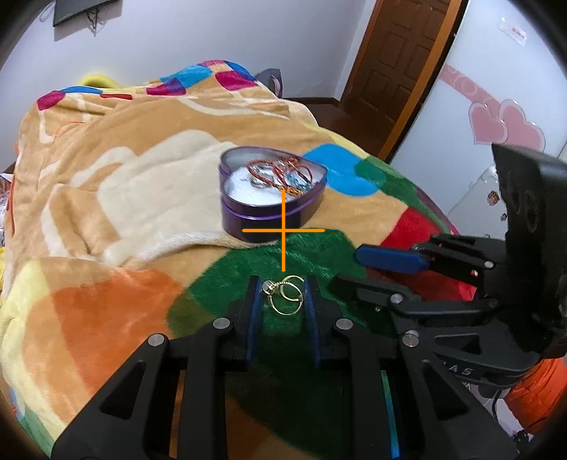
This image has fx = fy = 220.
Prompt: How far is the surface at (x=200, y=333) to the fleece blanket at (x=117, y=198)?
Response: ~17.4 centimetres

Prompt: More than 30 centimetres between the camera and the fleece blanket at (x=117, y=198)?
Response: no

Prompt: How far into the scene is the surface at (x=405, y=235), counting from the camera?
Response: ~19.1 centimetres

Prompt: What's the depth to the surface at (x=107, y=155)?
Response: ~18.5 centimetres

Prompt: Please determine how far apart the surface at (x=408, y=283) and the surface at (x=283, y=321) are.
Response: ~11.2 centimetres

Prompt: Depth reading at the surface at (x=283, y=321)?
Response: ~13.1 centimetres

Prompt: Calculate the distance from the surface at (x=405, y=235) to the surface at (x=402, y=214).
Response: ~3.1 centimetres

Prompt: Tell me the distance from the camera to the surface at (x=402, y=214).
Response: ~21.1 centimetres

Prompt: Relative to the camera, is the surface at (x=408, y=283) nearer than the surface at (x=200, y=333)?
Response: no

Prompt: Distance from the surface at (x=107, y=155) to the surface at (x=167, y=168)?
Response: ~8.9 centimetres

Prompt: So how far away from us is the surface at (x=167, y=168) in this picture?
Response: ~20.5 centimetres

